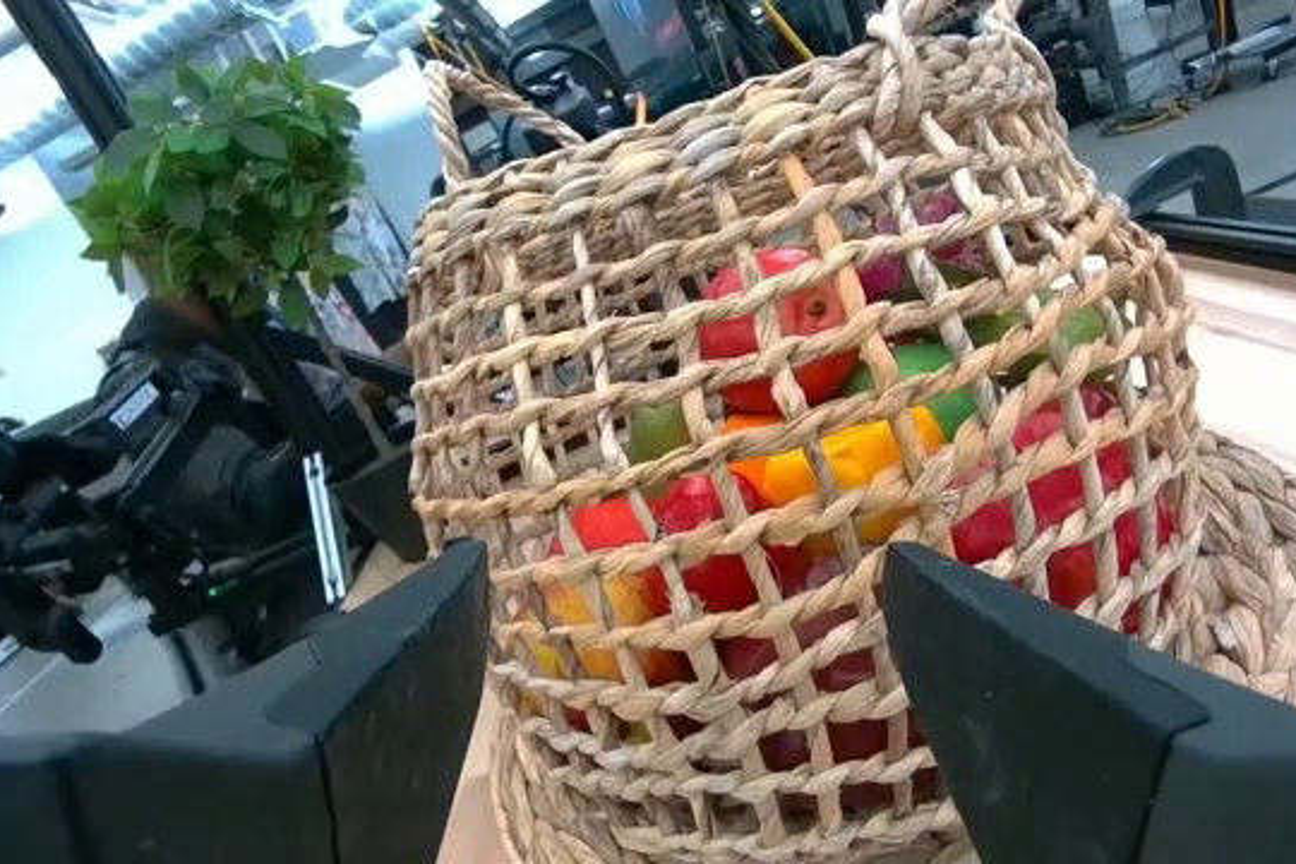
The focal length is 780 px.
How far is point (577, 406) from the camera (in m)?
0.234
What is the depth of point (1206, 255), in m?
0.539
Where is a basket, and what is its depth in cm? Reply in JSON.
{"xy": [730, 752], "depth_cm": 22.3}
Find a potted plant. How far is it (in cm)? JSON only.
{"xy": [229, 178], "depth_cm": 55.0}
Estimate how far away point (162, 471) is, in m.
0.833
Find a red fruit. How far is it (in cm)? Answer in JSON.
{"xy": [810, 310], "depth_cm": 22.4}
